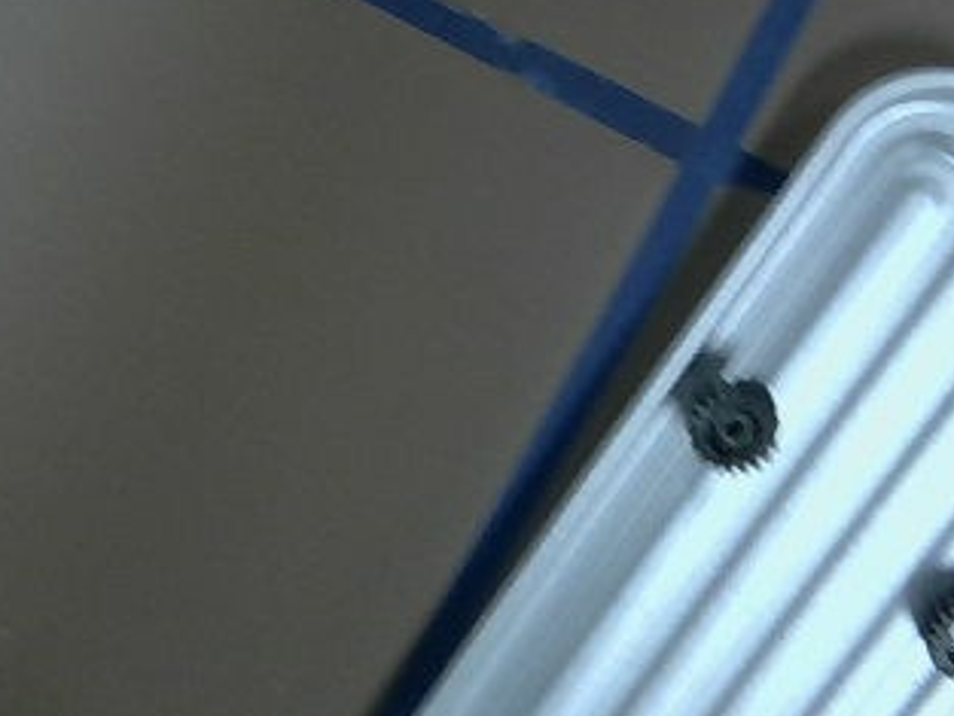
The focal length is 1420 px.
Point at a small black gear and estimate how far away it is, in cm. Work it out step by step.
Position in the image: (726, 415)
Edge pixels: (676, 384), (773, 448)
Apparent size = sqrt((773 - 676)**2 + (448 - 384)**2) = 116 px
Physical size ~ 2.8 cm
Distance from the camera = focal length * physical size / apparent size = 1420 * 2.8 / 116 = 34.3 cm
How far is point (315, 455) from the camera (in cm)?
35.0
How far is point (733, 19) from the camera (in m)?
0.325
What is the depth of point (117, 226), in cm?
34.0
